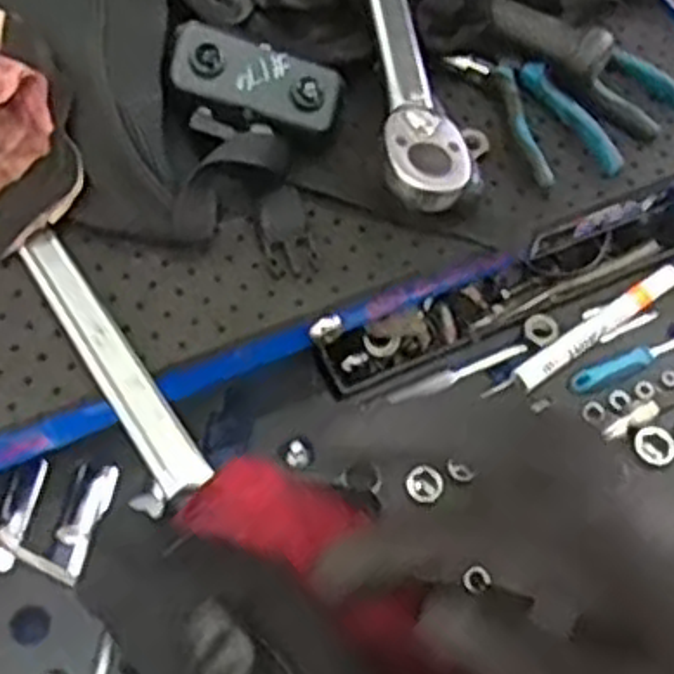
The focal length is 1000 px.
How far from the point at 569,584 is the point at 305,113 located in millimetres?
369

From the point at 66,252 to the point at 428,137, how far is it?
8.19 inches

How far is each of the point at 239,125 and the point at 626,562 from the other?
0.375 m

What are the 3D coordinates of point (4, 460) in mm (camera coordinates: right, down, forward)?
(-170, 63, 522)

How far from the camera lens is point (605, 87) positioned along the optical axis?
62.8 centimetres

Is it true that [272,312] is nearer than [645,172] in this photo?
Yes

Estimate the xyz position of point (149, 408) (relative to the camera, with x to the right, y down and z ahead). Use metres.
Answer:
(-0.093, 0.035, 0.501)

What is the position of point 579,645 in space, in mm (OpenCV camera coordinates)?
(67, 85, 276)

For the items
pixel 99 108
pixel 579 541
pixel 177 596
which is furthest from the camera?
pixel 99 108

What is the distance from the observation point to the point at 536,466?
31.5 centimetres

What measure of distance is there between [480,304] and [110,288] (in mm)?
243

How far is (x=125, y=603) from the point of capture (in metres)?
0.343

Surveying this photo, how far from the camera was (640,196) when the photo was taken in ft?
2.035

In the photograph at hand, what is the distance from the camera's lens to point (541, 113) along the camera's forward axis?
0.631 m

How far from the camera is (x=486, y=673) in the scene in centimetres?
28.1

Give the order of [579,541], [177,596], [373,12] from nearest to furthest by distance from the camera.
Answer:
[579,541]
[177,596]
[373,12]

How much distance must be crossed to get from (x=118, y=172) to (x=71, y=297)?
72mm

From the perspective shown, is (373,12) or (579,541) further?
(373,12)

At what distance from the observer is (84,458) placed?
58.2 cm

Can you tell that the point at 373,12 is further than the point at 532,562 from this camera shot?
Yes

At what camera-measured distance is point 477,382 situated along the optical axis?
629 mm

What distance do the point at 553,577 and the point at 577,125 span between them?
39.8cm

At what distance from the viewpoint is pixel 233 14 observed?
2.157ft
